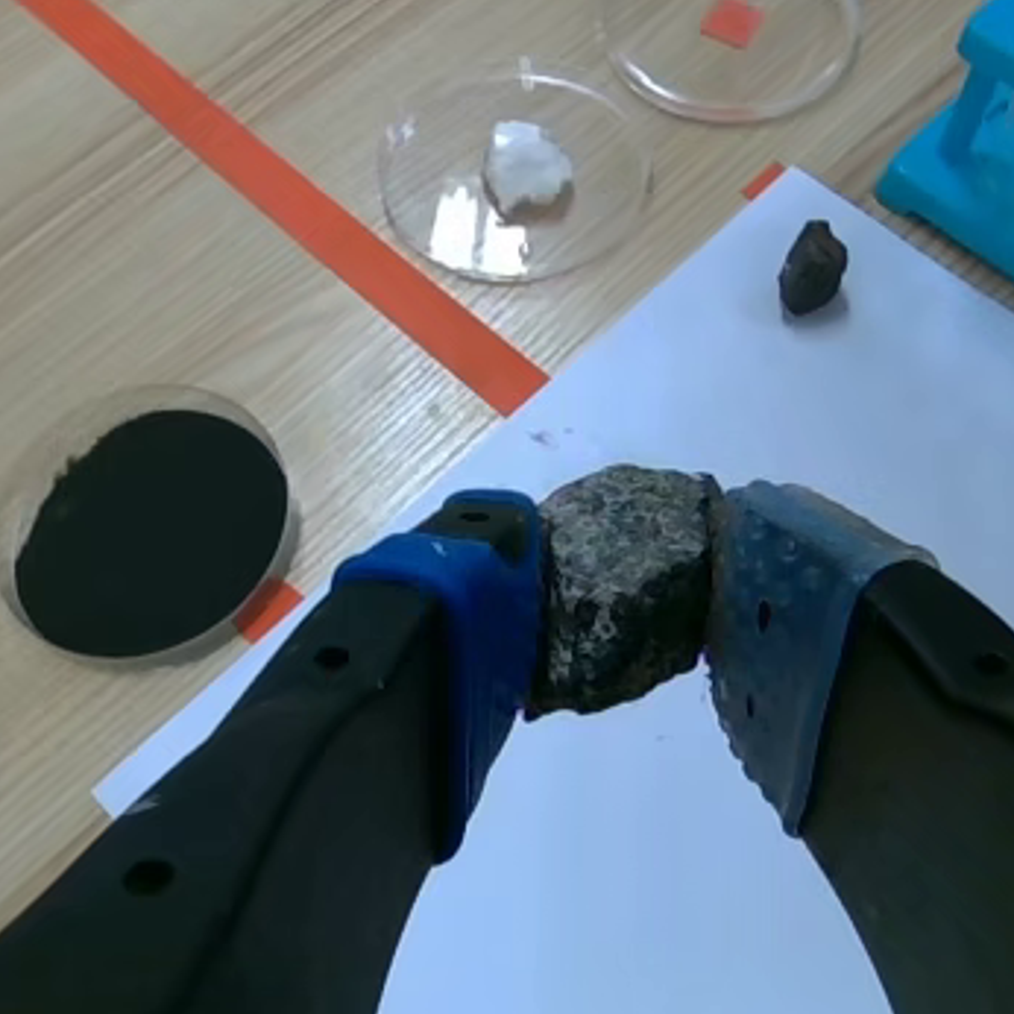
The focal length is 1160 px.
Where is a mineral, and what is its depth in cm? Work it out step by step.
Location: (616, 561)
Edge pixels: (548, 588), (709, 596)
Size in pixels = √((709 − 548)² + (596 − 588)²) = 161 px
True size ≈ 1.9 cm
Distance from the camera = focal length × true size / size in pixels = 1160 × 1.9 / 161 = 13.7 cm
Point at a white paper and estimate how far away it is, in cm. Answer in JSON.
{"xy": [663, 948], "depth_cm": 28.6}
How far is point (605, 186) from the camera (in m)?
0.389
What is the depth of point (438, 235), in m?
0.383
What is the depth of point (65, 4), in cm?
43.9
